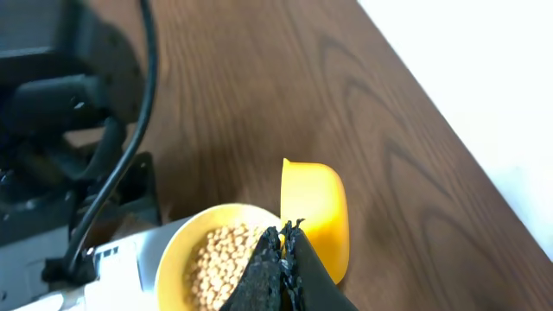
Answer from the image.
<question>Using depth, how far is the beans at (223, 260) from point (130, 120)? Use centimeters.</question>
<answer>15.4 centimetres</answer>
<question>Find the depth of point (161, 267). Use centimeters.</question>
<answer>22.1 centimetres</answer>
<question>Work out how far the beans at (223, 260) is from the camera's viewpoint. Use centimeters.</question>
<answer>25.6 centimetres</answer>
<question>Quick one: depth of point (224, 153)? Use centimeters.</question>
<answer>35.4 centimetres</answer>
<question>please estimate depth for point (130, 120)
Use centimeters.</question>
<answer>16.4 centimetres</answer>
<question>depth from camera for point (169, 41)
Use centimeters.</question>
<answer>42.3 centimetres</answer>
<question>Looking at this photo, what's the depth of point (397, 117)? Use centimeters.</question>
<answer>39.4 centimetres</answer>
